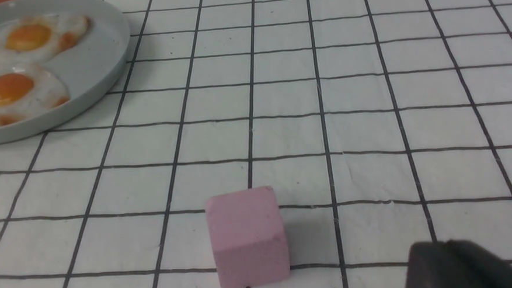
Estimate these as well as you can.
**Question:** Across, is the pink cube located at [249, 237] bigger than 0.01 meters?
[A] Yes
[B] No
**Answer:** A

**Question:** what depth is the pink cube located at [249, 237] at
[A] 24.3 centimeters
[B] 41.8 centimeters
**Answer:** A

